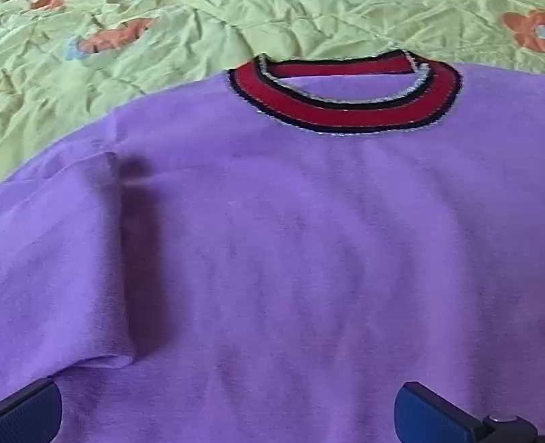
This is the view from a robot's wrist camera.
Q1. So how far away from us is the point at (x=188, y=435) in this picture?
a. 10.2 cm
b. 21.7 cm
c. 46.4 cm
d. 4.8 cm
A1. b. 21.7 cm

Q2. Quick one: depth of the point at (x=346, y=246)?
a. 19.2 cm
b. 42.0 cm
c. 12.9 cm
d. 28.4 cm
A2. d. 28.4 cm

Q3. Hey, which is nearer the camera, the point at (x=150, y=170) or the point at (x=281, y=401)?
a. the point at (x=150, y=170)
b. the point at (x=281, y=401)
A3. b. the point at (x=281, y=401)

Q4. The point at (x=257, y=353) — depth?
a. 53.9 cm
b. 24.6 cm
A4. b. 24.6 cm

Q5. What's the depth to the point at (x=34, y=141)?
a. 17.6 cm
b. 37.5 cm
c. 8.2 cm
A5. b. 37.5 cm

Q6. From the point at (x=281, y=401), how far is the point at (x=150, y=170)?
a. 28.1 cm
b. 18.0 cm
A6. b. 18.0 cm

